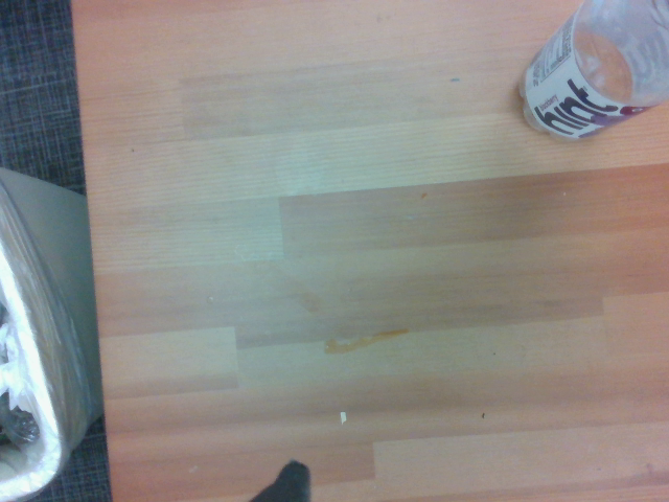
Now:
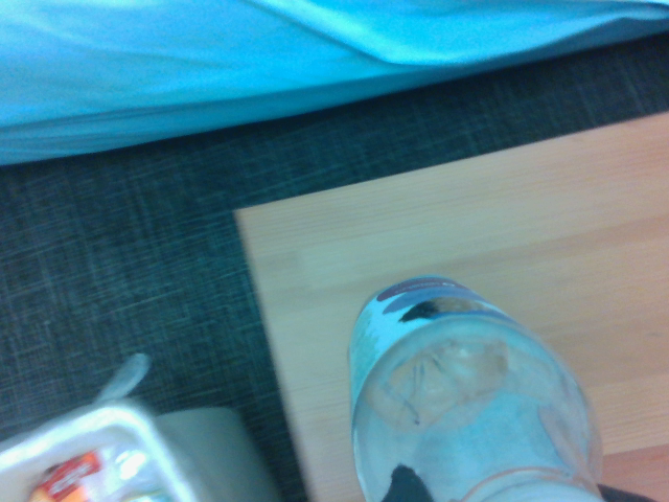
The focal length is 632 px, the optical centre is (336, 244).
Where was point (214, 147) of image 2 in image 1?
out of view
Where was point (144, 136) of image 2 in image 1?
out of view
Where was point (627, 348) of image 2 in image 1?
[408, 91]
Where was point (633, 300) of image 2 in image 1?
[422, 45]
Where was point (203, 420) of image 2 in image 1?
[49, 190]
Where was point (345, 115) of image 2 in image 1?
out of view
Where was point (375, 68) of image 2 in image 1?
out of view
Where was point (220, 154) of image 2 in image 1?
out of view
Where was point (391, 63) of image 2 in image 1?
out of view
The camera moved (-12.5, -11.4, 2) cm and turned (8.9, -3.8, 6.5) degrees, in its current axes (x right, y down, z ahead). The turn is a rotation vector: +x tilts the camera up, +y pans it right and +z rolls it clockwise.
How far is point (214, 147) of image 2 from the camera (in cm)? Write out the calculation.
Match in image 1: out of view, so can't triangulate
Depth by eye ≈ 101.3 cm
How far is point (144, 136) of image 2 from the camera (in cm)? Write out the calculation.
Match in image 1: out of view, so can't triangulate
Depth by eye ≈ 83.1 cm
